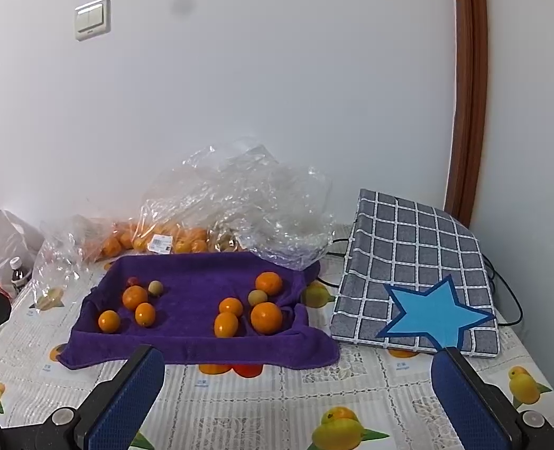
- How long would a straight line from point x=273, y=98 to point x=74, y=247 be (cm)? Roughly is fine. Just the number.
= 50
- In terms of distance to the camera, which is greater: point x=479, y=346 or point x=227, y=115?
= point x=227, y=115
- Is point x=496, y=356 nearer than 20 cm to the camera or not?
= no
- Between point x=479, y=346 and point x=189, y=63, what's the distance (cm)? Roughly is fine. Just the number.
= 70
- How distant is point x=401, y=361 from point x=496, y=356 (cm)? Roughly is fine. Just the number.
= 14
